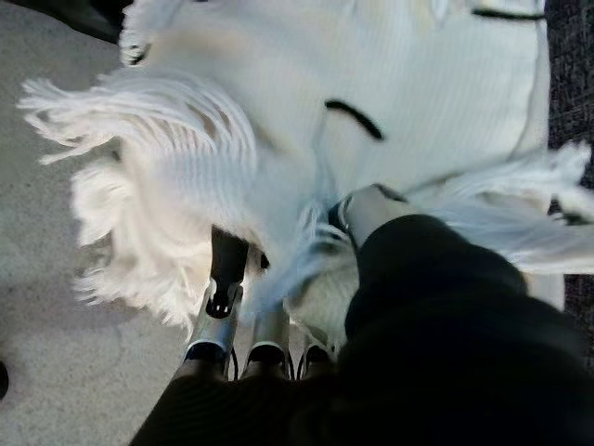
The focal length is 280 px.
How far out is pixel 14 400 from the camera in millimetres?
280

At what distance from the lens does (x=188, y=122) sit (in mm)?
82

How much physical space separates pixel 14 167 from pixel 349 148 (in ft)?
1.284

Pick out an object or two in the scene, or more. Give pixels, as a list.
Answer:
- cushion (370, 74)

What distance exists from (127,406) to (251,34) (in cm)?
39.9

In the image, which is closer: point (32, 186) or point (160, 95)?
point (160, 95)

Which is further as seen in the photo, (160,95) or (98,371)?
(98,371)

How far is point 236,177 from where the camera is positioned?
0.084 m

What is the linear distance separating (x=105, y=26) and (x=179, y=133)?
0.386m

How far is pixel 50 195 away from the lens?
1.054 ft

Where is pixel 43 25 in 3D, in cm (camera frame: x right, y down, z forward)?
(-30.7, -24.7, 34.2)

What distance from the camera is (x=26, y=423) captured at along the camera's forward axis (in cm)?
28.1

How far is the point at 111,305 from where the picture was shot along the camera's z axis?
1.090ft

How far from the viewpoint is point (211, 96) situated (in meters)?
0.084

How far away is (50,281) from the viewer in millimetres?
310

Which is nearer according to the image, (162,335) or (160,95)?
(160,95)

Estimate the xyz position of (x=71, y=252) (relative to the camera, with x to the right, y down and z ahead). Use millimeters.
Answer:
(-251, 31, 323)

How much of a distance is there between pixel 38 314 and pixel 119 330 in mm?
81
